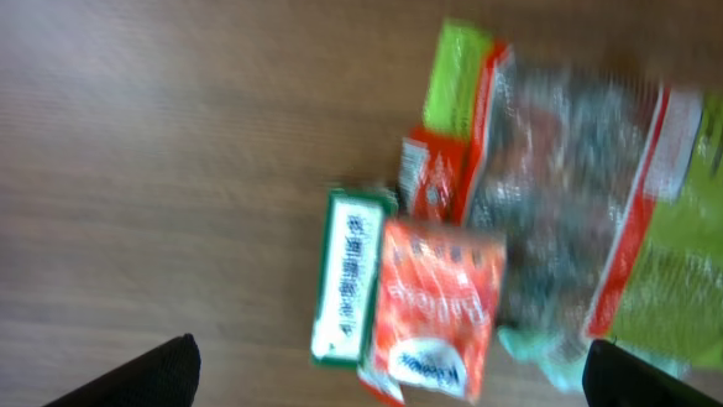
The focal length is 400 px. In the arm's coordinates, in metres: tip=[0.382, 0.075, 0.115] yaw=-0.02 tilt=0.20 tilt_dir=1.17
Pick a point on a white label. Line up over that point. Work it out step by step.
White label: at (359, 217)
Spot straight below the gripper: (377, 243)
Error right in the image ≈ -0.008 m
Error up in the image ≈ 0.008 m
Image right, in the arm's axes = (cos(yaw), sin(yaw)) = (cos(-0.02), sin(-0.02)) = (1.000, -0.020)
Image up, in the arm's axes = (-sin(yaw), cos(yaw)) = (0.020, 1.000)
Move = error right × image right + error up × image up = -0.008 × (1.000, -0.020) + 0.008 × (0.020, 1.000) = (-0.008, 0.008) m
New position = tip + move = (0.382, 0.075) + (-0.008, 0.008) = (0.374, 0.083) m
Length of the move = √((-0.008)² + 0.008²) = 0.011 m
Lined up before moving (within 0.02 m)? 0.011 < 0.02, so yes
